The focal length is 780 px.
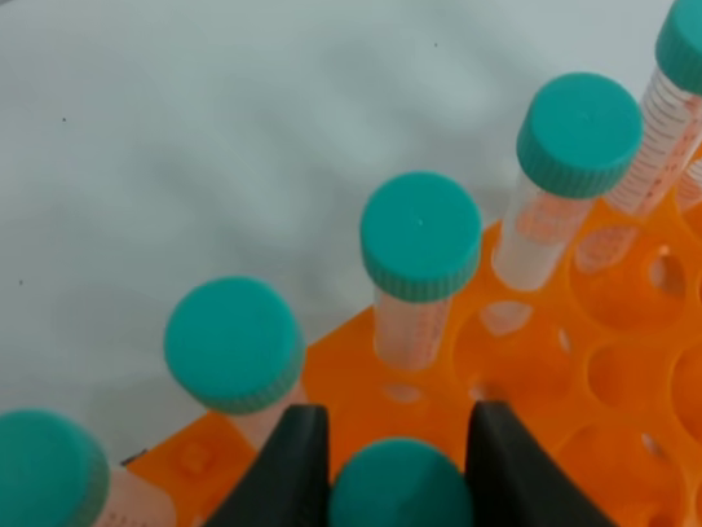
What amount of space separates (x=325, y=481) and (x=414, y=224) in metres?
0.053

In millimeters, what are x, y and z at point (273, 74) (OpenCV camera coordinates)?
(-30, -72, 304)

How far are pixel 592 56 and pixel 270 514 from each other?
26.5 cm

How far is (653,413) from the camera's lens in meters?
0.189

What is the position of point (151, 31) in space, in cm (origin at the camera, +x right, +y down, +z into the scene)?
(-7.8, -9.0, 31.3)

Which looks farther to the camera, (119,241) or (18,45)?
(18,45)

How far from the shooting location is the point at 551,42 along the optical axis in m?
0.310

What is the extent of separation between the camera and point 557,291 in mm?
197

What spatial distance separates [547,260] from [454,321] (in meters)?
0.027

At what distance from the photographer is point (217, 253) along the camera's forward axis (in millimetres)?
270

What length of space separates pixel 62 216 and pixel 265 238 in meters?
0.070

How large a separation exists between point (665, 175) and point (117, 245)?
176mm

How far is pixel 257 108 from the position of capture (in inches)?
11.68

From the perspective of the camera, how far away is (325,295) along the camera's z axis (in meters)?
0.263

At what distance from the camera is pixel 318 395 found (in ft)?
0.608

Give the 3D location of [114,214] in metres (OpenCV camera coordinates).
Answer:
(-0.082, -0.017, 0.276)

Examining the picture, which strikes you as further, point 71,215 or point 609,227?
point 71,215

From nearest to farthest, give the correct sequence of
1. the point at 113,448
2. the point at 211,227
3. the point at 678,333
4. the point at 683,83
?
the point at 683,83 < the point at 678,333 < the point at 113,448 < the point at 211,227

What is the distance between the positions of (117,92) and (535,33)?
6.45 inches

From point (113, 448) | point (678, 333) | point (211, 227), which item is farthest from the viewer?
point (211, 227)

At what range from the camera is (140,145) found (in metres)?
0.289

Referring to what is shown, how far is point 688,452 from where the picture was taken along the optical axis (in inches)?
7.28

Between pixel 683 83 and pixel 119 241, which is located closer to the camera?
pixel 683 83
